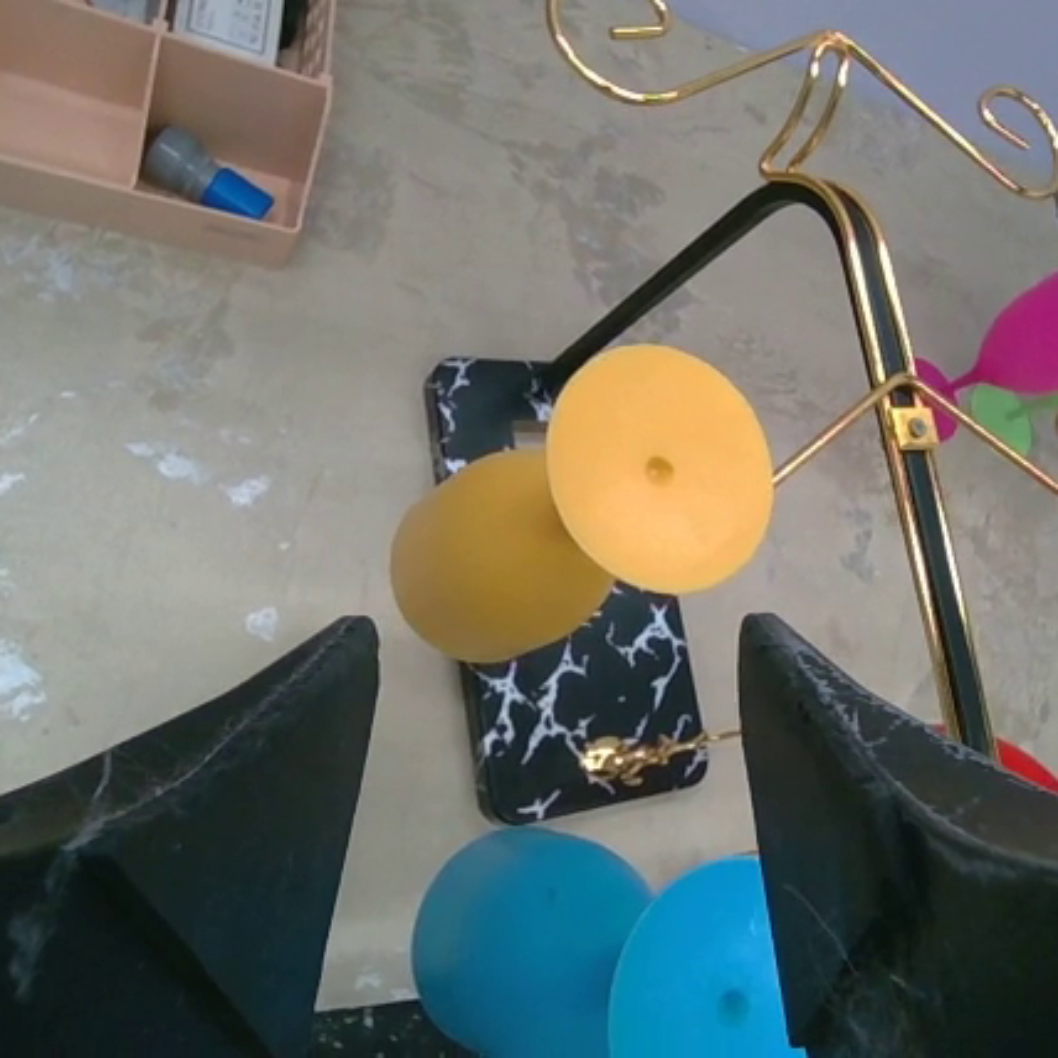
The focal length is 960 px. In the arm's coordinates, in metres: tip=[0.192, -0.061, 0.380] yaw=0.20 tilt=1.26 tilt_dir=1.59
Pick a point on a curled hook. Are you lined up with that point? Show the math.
Curled hook: pixel (821, 45)
Spot straight below the gripper: (203, 785)
Gap right in the image ≈ 0.150 m
Gap up in the image ≈ 0.267 m
Image right, in the arm's axes = (cos(yaw), sin(yaw)) = (cos(0.20), sin(0.20)) = (0.980, 0.199)
Image up, in the arm's axes = (-sin(yaw), cos(yaw)) = (-0.199, 0.980)
Move = gap right × image right + gap up × image up = 0.150 × (0.980, 0.199) + 0.267 × (-0.199, 0.980) = (0.094, 0.292) m
Goal = tip + move = (0.192, -0.061) + (0.094, 0.292) = (0.286, 0.231) m
Length of the move = √(0.094² + 0.292²) = 0.307 m
Lined up (within 0.02 m)? 0.307 ≥ 0.02, so no
